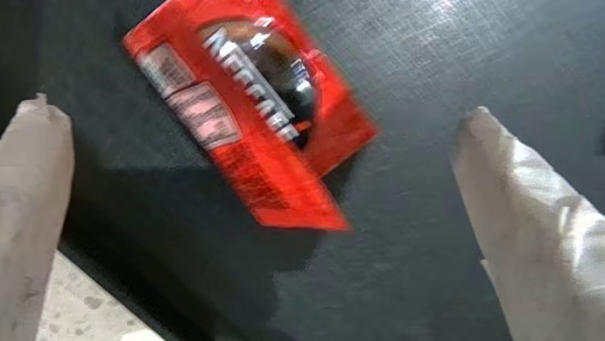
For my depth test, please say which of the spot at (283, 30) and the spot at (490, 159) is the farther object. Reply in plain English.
Ranking the spot at (283, 30) and the spot at (490, 159) by depth, the farther comes out as the spot at (283, 30).
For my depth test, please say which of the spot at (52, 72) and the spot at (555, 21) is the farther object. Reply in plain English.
Ranking the spot at (52, 72) and the spot at (555, 21) by depth, the farther comes out as the spot at (555, 21).
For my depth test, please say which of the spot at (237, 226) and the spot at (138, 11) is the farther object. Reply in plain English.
Ranking the spot at (237, 226) and the spot at (138, 11) by depth, the farther comes out as the spot at (237, 226).
